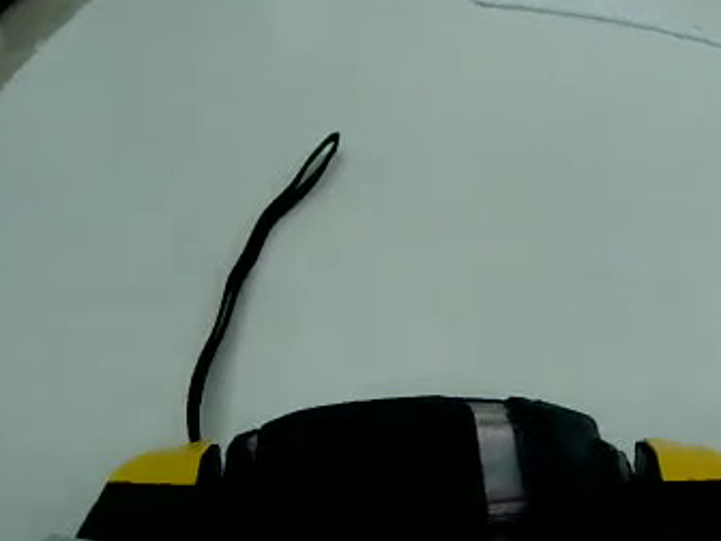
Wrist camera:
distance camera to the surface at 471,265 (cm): 19
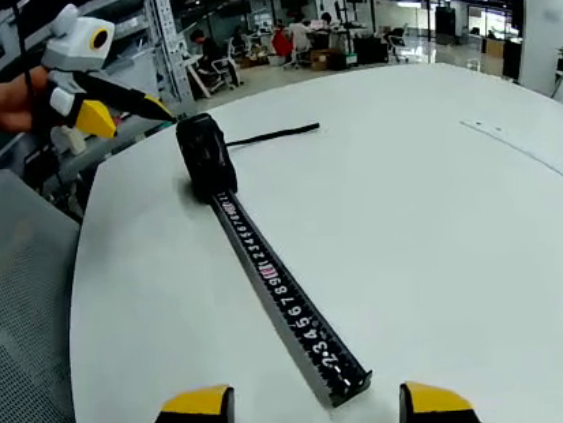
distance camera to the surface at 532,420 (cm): 8
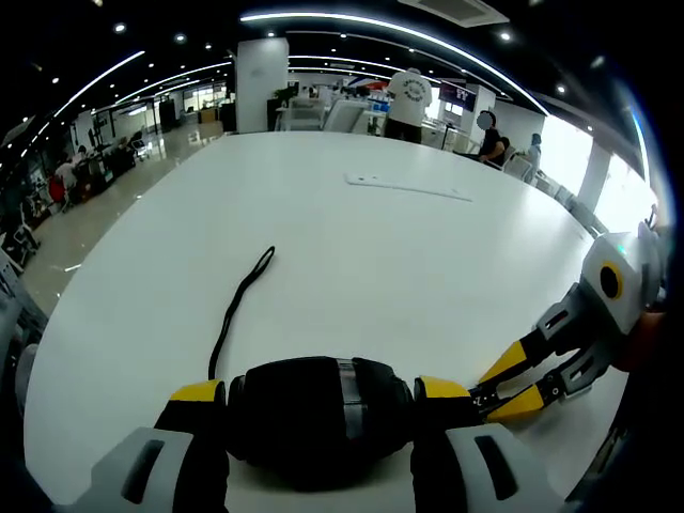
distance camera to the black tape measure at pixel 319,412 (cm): 6
